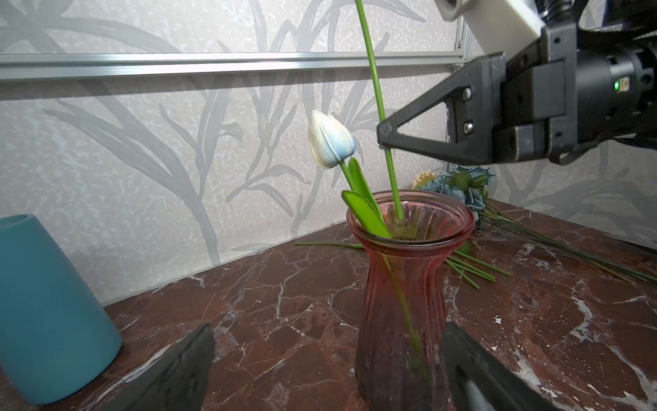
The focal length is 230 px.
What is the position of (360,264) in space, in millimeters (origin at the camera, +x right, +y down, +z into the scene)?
(70, 119, 485)

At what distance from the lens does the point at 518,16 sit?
14.4 cm

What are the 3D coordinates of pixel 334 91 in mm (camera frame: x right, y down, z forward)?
(18, -272, 592)

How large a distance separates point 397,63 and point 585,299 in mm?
590

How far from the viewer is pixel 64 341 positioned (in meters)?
0.285

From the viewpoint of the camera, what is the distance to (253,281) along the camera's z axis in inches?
18.44

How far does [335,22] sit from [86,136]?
1.796 feet

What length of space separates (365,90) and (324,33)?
167 millimetres

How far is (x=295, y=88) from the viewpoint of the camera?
545 millimetres

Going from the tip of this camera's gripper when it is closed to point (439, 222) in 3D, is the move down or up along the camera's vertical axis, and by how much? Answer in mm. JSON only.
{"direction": "up", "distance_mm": 35}

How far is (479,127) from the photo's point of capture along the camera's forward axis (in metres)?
0.154

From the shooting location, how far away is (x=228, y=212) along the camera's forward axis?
549 millimetres

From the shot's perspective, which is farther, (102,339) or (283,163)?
(283,163)

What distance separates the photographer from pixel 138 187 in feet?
1.491

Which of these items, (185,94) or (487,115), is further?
(185,94)

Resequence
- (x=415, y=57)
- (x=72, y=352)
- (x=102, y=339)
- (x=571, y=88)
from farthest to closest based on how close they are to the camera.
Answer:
1. (x=415, y=57)
2. (x=102, y=339)
3. (x=72, y=352)
4. (x=571, y=88)

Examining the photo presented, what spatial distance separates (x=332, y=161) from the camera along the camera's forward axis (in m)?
0.180

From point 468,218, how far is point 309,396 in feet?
0.866

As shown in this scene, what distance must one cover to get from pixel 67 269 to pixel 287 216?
0.402 meters

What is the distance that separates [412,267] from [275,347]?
266 millimetres

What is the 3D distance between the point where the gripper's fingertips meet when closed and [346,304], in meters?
0.319

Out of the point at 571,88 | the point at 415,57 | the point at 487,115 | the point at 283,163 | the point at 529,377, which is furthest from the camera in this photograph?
the point at 415,57

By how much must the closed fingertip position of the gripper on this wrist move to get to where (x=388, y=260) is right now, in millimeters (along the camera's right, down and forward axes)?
(45, -11, 77)

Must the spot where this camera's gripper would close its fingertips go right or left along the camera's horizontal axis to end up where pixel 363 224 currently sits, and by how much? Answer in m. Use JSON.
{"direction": "right", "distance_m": 0.026}

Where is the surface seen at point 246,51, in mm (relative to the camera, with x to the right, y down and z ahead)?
(-167, -297, 477)

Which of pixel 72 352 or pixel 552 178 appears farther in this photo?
pixel 552 178

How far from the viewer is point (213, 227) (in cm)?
54.3
